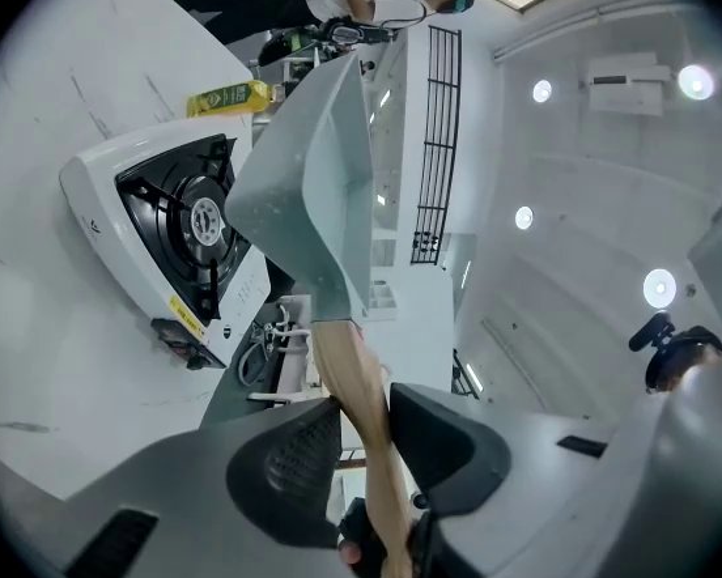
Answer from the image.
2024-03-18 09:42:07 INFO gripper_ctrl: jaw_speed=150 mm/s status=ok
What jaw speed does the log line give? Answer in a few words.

150 mm/s

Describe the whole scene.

A gripper holds a light grey-green pan by its wooden handle, next to a white portable stove with a black top on a pale marbled counter. A yellow bottle lies in view beyond the stove. The room behind is bright and white, with round ceiling lights, a black metal railing and people partly visible at the edges.

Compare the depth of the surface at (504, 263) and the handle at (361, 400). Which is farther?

The surface at (504, 263).

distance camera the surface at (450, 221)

15.4 ft.

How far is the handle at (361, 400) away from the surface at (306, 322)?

9.4 ft.

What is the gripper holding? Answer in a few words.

A wooden handle

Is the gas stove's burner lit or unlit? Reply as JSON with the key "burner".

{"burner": "unlit"}

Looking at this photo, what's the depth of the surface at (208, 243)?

0.8 ft.

